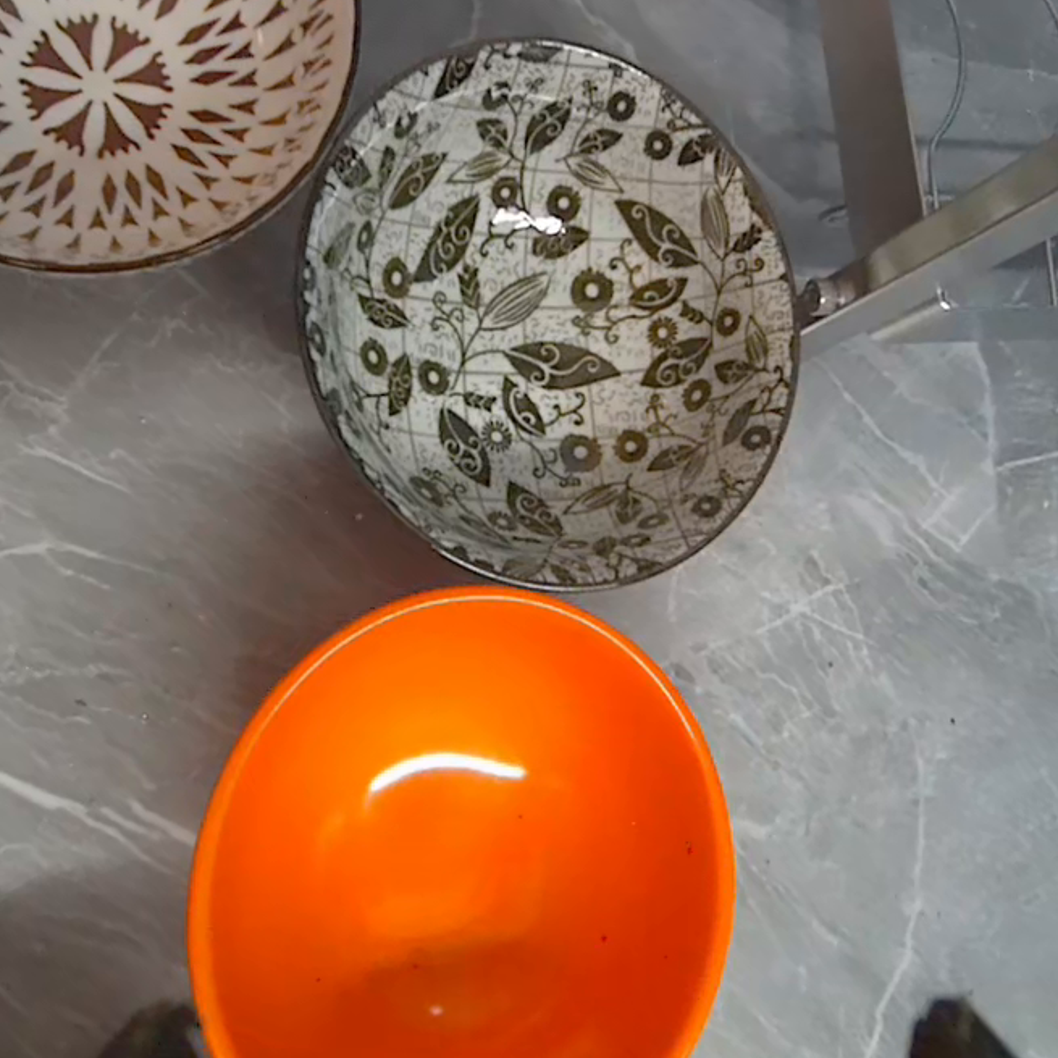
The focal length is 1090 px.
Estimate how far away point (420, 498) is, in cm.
24.8
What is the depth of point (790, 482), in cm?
31.6
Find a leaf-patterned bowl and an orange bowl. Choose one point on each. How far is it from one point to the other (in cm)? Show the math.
Leaf-patterned bowl: at (546, 260), depth ~ 28.7 cm
Orange bowl: at (459, 900), depth ~ 25.5 cm
Offset in the image plane ~ 14.7 cm
Depth offset = 28.7 - 25.5 = 3.2 cm
Straight-line distance = sqrt(offset in the image plane**2 + depth offset**2) = sqrt(14.7**2 + 3.2**2) = 15.0 cm
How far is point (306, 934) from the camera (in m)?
0.236
